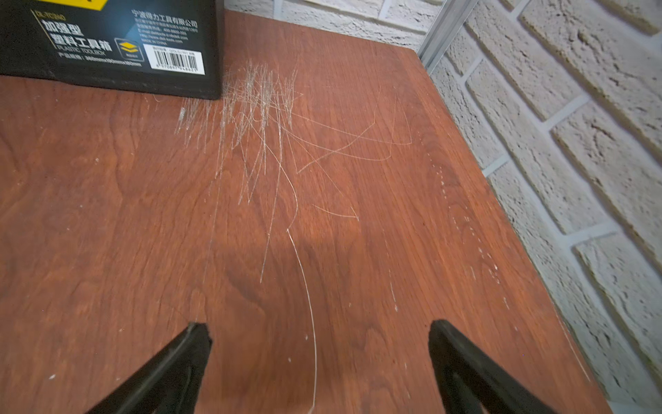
tell me up or down in the wrist image to point at the yellow-and-black toolbox at 107,43
A. up B. down
Answer:
A
From the fingertips, how far forward (along the gripper axis) is the yellow-and-black toolbox at 107,43?
A. 15.3 centimeters B. 10.4 centimeters C. 22.4 centimeters D. 32.8 centimeters
Answer:
A
left/right distance from the fingertips to the yellow-and-black toolbox at 107,43
A. left 17.3 centimeters B. right 17.3 centimeters
Answer:
A
